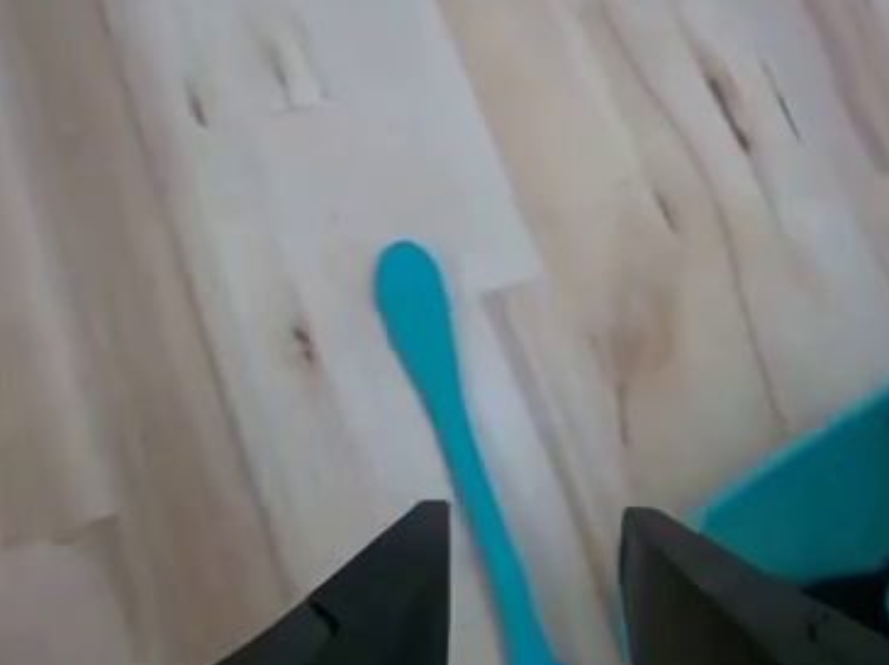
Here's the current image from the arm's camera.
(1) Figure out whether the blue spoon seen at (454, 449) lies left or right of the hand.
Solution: It's left for the blue spoon seen at (454, 449).
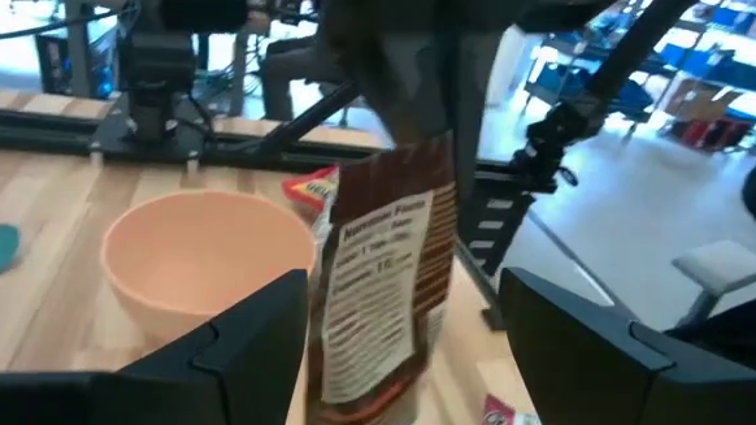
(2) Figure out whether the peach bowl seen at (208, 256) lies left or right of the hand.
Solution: It's left for the peach bowl seen at (208, 256).
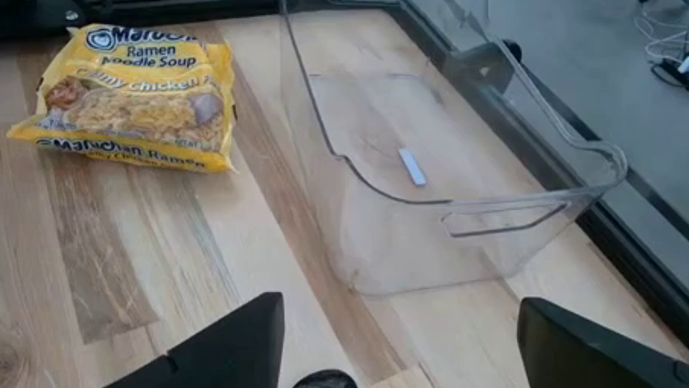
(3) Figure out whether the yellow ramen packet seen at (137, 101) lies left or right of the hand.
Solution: It's left for the yellow ramen packet seen at (137, 101).
